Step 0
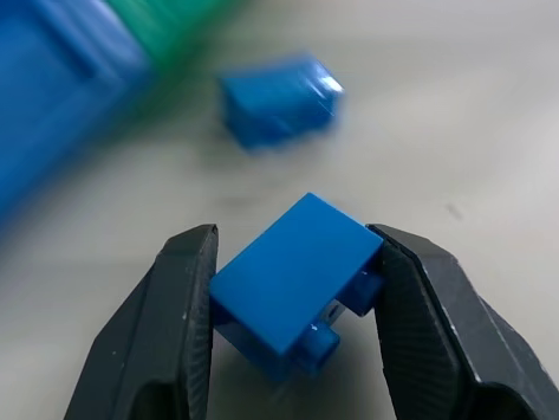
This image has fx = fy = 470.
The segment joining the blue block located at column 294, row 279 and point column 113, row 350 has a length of 36 millimeters.
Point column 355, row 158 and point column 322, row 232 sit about 50 millimeters from each other.
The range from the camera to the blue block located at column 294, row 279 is 88 millimeters.
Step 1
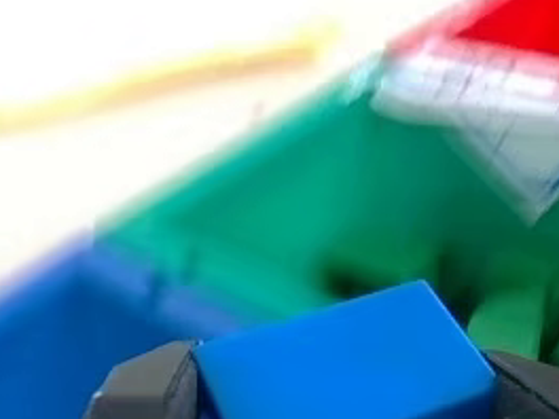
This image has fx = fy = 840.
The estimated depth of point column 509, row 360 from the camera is 93 millimeters.
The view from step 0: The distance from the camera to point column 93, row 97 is 114 millimeters.
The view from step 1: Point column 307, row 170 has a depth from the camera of 261 millimeters.
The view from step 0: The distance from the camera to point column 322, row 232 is 96 millimeters.
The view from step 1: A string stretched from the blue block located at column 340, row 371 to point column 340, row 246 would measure 179 millimeters.
